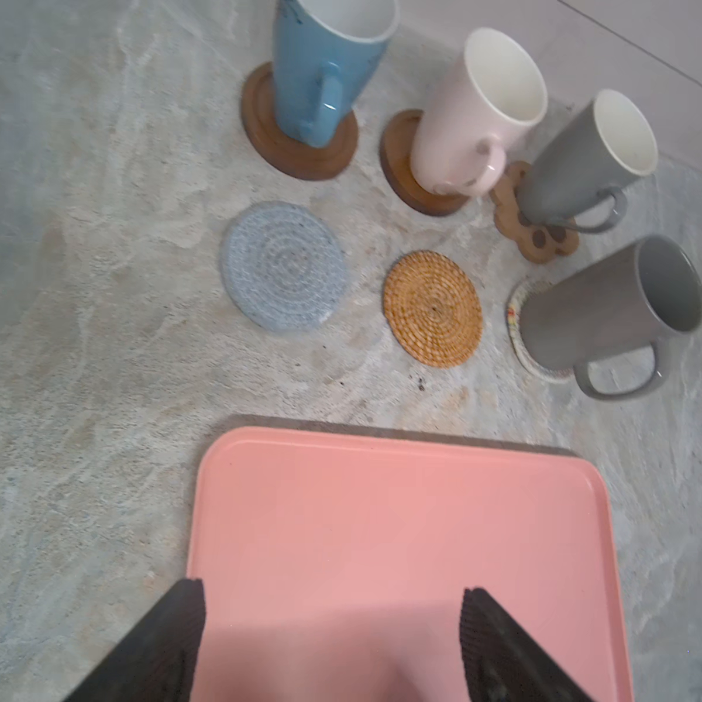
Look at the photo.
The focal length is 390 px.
Does the cream-lined cup at (458, 147) measure less than 15 centimeters from side to side? True or false?
true
Quick one: depth of the light blue mug at (329, 35), in cm?
Its depth is about 25.4 centimeters.
If you measured from the camera, would the tan paw-shaped coaster at (544, 242) or the dark grey mug at (629, 303) be closer?
Should be the dark grey mug.
